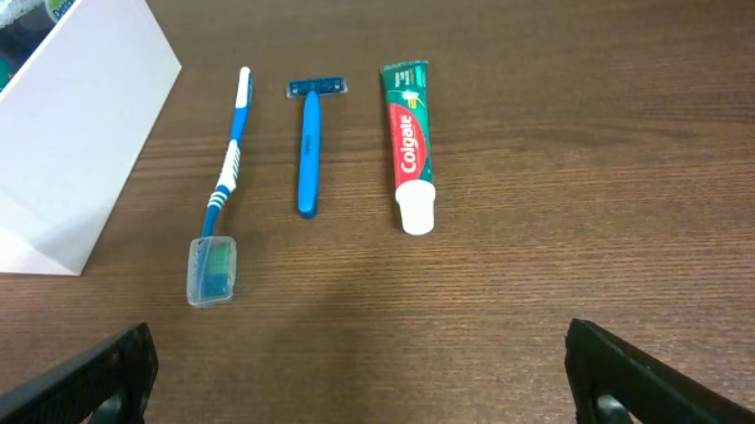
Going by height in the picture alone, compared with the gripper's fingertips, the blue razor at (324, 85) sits higher.
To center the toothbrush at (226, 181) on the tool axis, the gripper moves 7.7 cm to the left and 2.4 cm down.
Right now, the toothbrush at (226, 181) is 17.8 cm from the gripper tips.
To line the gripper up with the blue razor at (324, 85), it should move 2.0 cm to the left and 2.1 cm up.
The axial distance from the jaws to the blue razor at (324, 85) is 23.2 cm.
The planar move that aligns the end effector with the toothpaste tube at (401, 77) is 3.4 cm to the right and 2.9 cm up.
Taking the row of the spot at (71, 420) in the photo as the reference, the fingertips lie above it.
